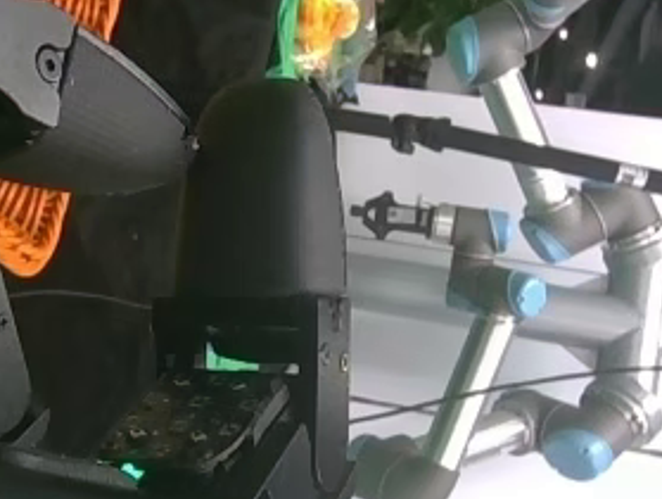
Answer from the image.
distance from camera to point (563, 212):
5.9 feet
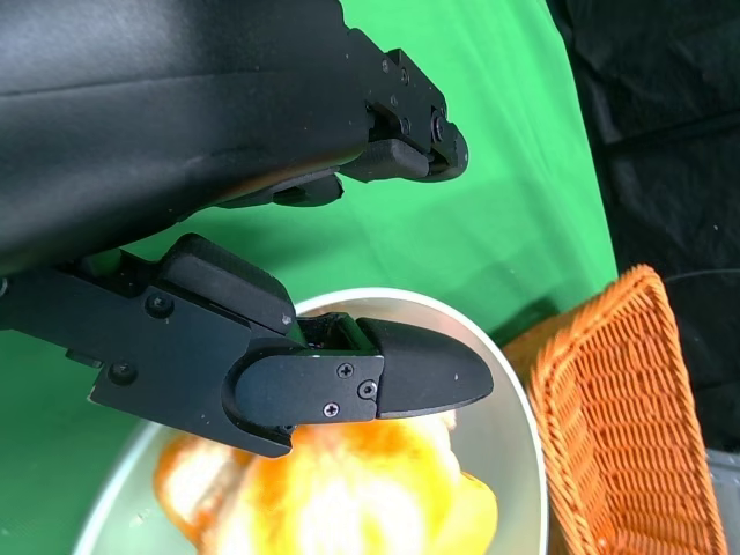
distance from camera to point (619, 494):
1.3 feet
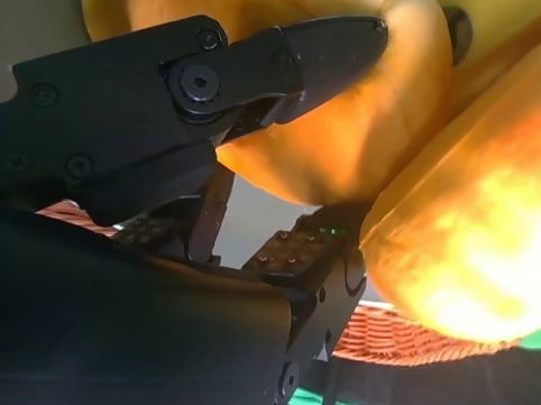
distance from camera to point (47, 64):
0.2 feet
